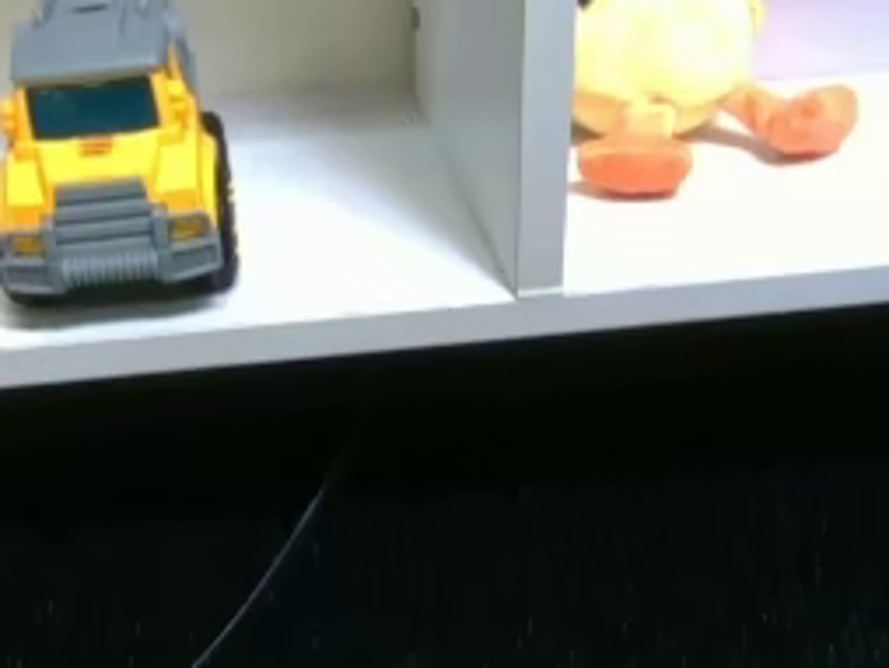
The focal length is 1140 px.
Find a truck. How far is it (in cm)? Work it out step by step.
Pixel: (113, 145)
Edge pixels: (2, 148), (218, 133)
Apparent size = sqrt((218 - 2)^2 + (148 - 133)^2) = 217 px
True size: about 5.6 cm
Distance = focal length * true size / apparent size = 1140 * 5.6 / 217 = 29.4 cm
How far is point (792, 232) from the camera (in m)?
0.314
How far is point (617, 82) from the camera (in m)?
0.355
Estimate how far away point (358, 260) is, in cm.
32.1
